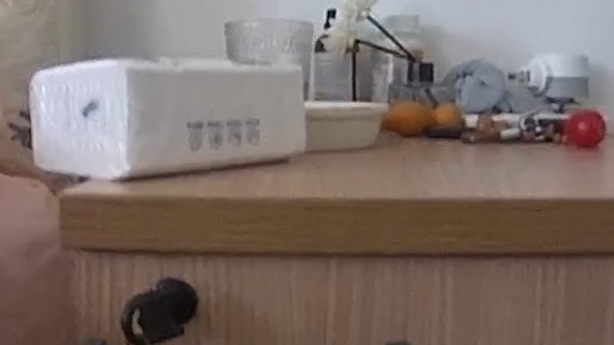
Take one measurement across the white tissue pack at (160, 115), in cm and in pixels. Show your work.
True size ≈ 15.3 cm
Edge pixels: (33, 126), (303, 104)
Apparent size = √((303 - 33)² + (126 - 104)²) = 271 px
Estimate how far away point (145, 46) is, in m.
0.77
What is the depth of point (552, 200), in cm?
31.9
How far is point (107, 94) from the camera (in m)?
0.38
